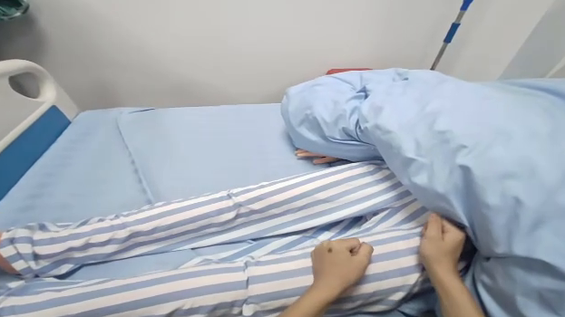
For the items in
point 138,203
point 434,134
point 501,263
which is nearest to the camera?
point 501,263

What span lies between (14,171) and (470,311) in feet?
3.158

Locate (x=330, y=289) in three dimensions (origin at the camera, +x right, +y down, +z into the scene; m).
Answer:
(0.063, 0.217, 0.360)

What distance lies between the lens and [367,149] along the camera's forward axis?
2.088ft

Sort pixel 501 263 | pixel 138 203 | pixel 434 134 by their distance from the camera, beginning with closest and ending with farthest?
pixel 501 263 < pixel 434 134 < pixel 138 203

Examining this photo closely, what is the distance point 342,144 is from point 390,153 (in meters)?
0.165

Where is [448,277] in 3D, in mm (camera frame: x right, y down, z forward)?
(227, 211, 370)

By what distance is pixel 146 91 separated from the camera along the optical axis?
1.416 meters

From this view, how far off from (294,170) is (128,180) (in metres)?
0.412

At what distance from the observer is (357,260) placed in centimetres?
38.7

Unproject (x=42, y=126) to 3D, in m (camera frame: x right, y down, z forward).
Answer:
(-0.642, -0.118, 0.827)

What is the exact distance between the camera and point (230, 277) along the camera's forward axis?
44.9cm

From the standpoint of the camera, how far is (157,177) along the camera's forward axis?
2.415 feet

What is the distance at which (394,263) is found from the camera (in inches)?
17.01

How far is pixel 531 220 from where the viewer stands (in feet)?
0.984

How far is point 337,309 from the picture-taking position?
0.446m

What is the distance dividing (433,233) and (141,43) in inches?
55.82

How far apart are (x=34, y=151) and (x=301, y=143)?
0.695 m

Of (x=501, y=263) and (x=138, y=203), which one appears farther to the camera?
(x=138, y=203)

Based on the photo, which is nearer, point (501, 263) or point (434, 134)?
point (501, 263)

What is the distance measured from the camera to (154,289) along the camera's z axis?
44.1 cm

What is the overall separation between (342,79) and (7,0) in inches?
46.61
